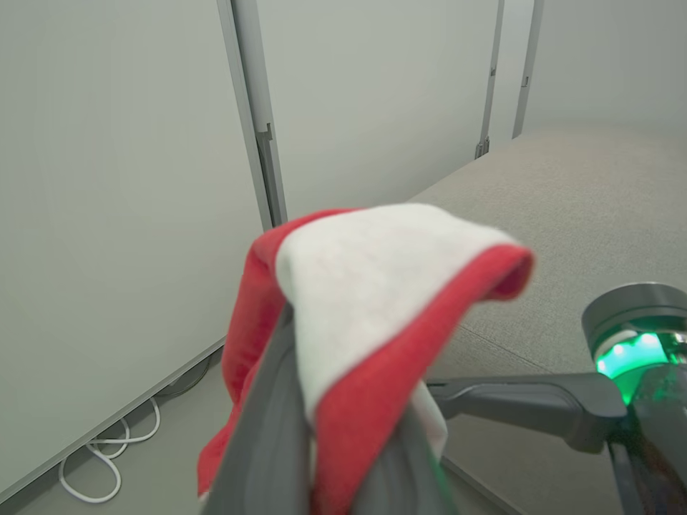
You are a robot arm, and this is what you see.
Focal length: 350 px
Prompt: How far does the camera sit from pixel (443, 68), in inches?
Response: 43.2 in

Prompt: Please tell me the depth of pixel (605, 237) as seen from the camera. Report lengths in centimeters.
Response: 49.4 cm

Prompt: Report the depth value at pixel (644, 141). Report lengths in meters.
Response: 0.823 m

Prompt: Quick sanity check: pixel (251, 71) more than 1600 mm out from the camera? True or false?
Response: false

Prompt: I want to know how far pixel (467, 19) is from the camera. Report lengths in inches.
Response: 43.5 in

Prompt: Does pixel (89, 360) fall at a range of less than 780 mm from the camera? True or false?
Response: true

